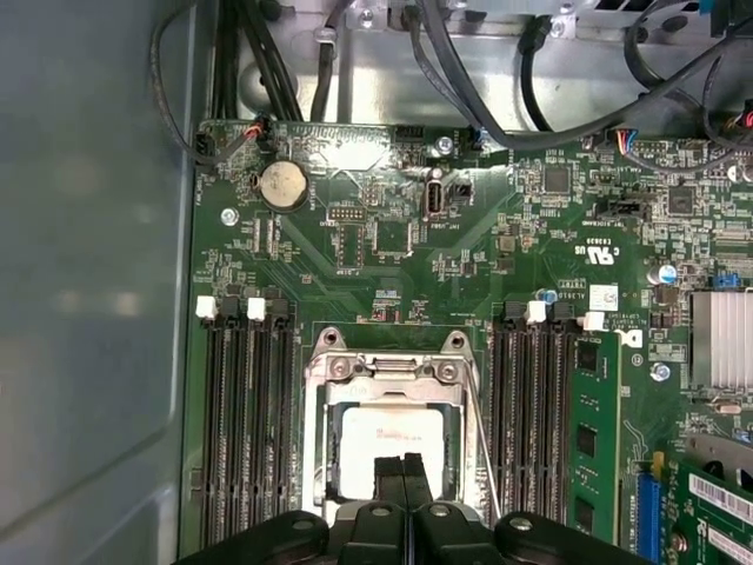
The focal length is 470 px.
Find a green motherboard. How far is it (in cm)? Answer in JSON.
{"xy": [566, 264], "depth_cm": 21.0}
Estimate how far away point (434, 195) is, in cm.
19.9
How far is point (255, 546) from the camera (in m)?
0.094
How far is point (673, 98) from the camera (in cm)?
20.9
